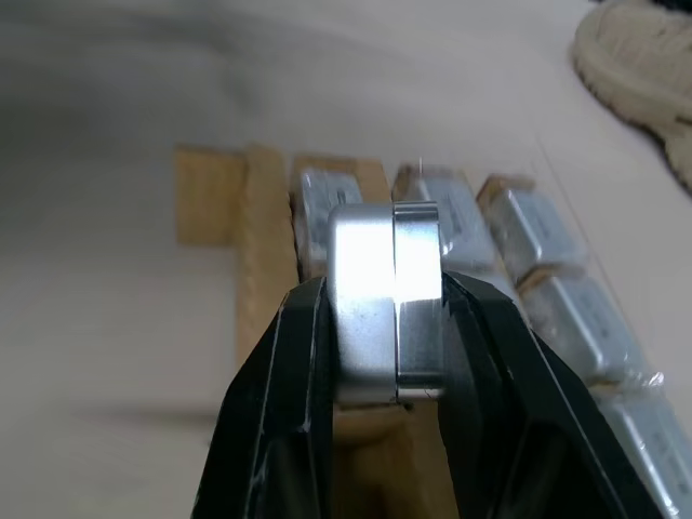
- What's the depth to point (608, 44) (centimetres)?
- Roughly 37.1 centimetres from the viewpoint.
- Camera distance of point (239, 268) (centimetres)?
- It's 14.4 centimetres away.
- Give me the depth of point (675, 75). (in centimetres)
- It's roughly 32.2 centimetres from the lens.
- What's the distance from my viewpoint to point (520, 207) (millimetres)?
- About 184 millimetres.
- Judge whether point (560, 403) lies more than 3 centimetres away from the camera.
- yes
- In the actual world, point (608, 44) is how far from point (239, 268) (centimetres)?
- Roughly 40.2 centimetres.
